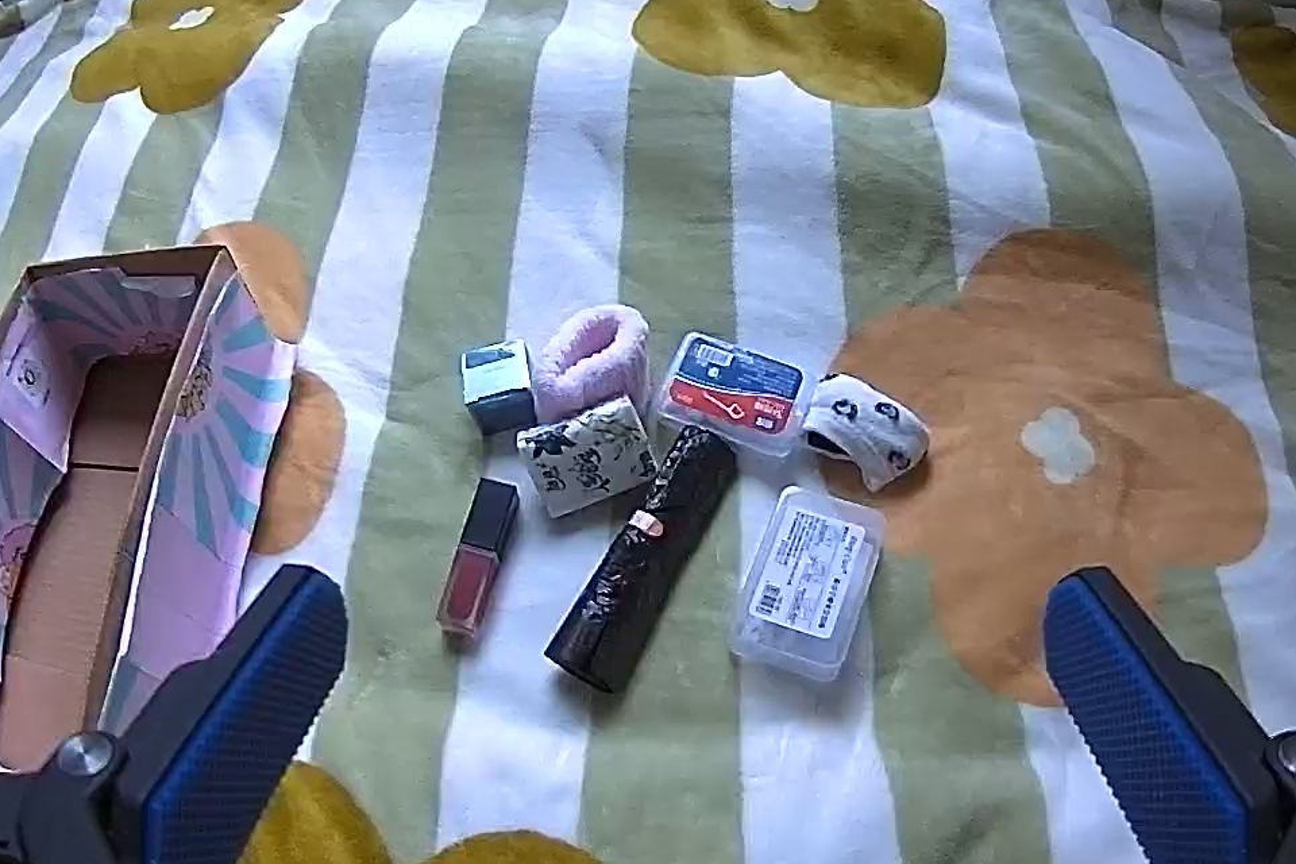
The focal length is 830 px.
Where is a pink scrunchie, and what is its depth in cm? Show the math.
Location: (596, 353)
Opposite edges: (532, 372), (647, 349)
Span in the image = sqrt((647 - 532)^2 + (372 - 349)^2) = 117 px
Real span: about 6.2 cm
Depth = focal length * real span / span in the image = 830 * 6.2 / 117 = 44.0 cm
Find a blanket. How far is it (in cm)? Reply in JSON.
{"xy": [1083, 201], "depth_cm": 47.7}
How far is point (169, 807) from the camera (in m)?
0.062
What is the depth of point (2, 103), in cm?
60.5
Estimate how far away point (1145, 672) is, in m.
0.085
